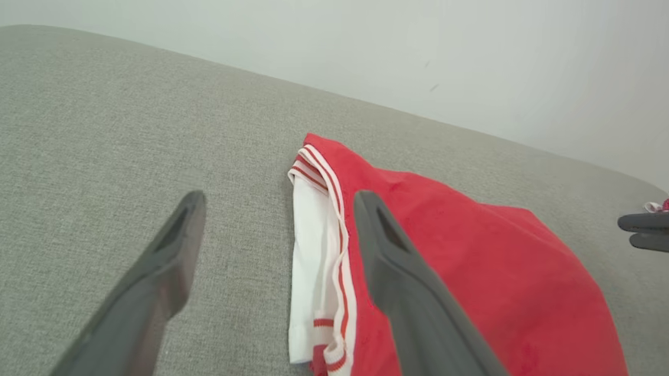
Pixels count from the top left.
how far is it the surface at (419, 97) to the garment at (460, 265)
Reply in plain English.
50.7cm
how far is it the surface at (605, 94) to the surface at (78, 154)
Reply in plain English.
85.5cm
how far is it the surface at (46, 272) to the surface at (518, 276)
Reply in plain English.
26.8cm
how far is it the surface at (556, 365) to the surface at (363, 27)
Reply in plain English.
52.1cm
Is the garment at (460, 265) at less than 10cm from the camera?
No.
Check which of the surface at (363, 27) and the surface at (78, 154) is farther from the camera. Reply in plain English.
The surface at (363, 27), it's more distant.
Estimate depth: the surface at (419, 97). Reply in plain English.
About 69.1cm.
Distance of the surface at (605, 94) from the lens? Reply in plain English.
Close to 73.9cm.
